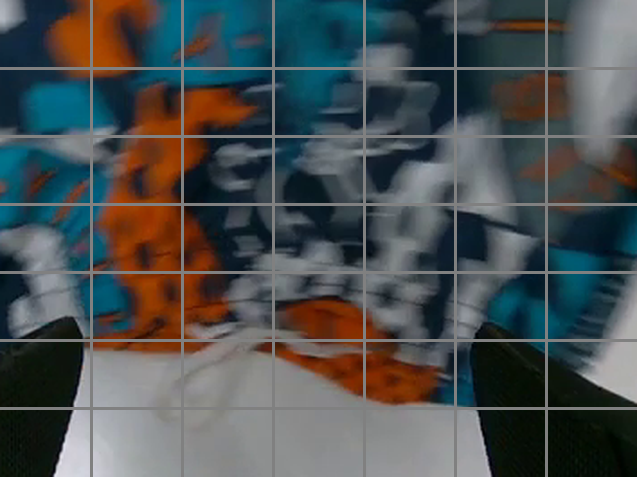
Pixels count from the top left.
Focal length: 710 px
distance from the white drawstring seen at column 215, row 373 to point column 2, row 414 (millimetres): 182
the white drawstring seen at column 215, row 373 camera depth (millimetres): 290
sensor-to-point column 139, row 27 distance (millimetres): 243
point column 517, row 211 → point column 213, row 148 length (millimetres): 100
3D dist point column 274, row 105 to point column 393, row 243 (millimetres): 58
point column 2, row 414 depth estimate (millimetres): 110
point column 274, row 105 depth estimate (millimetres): 218
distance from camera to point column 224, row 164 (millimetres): 234
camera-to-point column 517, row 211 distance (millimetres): 226
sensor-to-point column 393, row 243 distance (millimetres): 229
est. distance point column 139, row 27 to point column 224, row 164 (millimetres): 58
